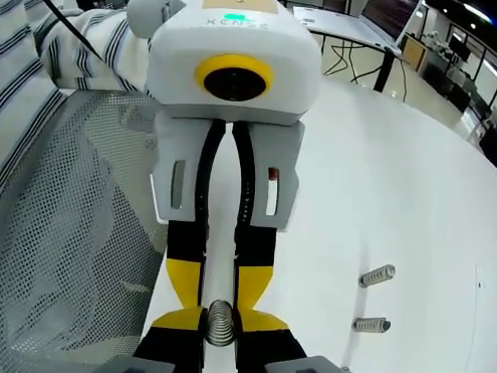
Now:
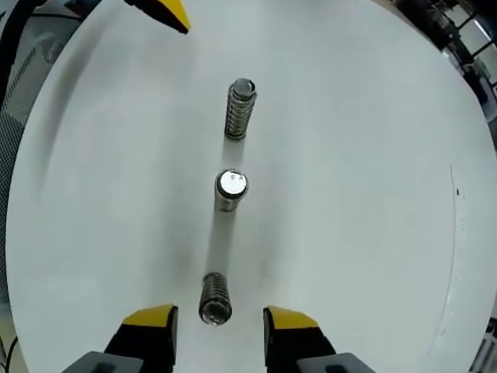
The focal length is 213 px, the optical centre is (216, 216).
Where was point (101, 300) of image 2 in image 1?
out of view
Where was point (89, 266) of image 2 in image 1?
hidden
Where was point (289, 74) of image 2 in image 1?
[389, 232]
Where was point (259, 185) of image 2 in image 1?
[372, 315]
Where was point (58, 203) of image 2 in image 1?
hidden
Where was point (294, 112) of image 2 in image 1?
[391, 263]
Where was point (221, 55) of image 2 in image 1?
[352, 215]
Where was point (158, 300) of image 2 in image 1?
out of view
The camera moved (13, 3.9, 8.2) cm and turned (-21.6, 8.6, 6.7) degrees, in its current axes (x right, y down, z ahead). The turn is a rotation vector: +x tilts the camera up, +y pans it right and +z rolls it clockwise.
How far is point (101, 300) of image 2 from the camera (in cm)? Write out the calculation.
Same point in image 1: out of view, so can't triangulate
Depth by eye ≈ 14.3 cm
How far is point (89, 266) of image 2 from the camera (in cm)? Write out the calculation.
Same point in image 1: hidden, so can't triangulate
Depth by eye ≈ 14.5 cm
